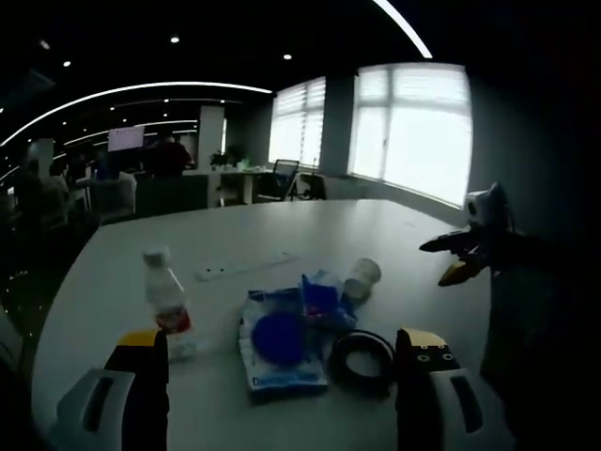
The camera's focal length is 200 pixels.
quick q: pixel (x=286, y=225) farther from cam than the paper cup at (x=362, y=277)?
Yep

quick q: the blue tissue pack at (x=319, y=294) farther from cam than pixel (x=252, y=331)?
Yep

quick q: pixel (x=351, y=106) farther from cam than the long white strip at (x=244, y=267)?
Yep

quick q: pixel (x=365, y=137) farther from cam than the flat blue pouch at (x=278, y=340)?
Yep

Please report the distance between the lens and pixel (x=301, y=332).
Maybe 305 millimeters.

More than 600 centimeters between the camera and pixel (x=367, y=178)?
Nope

